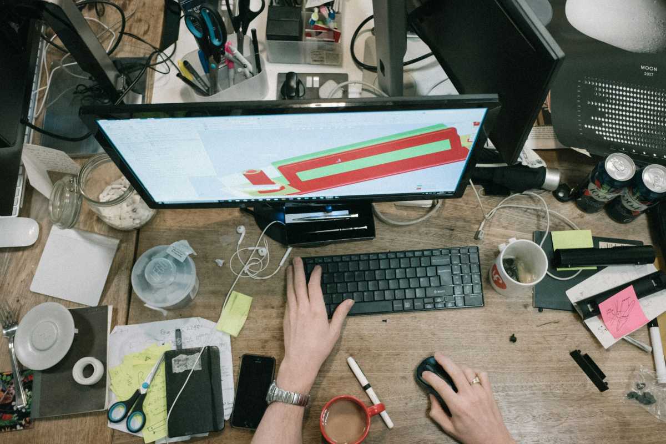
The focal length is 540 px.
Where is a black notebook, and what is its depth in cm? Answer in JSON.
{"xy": [60, 374], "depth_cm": 93.6}
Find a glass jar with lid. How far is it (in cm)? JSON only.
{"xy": [97, 196], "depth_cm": 100.7}
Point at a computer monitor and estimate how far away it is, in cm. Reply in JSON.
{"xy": [294, 151], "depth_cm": 82.9}
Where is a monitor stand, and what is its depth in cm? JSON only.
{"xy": [316, 222], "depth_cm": 103.2}
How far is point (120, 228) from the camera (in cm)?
101.8
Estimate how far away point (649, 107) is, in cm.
104.4
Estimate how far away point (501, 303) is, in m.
0.990
